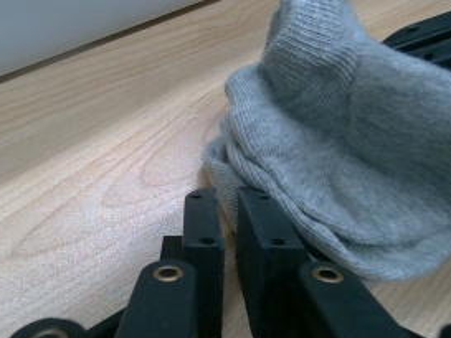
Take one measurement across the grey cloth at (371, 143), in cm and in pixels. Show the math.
True size ≈ 4.9 cm
Endpoints: (319, 248), (414, 59)
Size in pixels = √((414 − 319)² + (248 − 59)²) = 212 px
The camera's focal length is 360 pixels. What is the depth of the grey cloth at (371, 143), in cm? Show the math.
Distance from the camera = focal length × true size / size in pixels = 360 × 4.9 / 212 = 8.3 cm
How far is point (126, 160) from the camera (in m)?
0.13
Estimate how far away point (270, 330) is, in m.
0.07
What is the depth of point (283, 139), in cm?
9.7
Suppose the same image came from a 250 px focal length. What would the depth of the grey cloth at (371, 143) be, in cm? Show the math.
Distance from the camera = focal length × true size / size in pixels = 250 × 4.9 / 212 = 5.8 cm
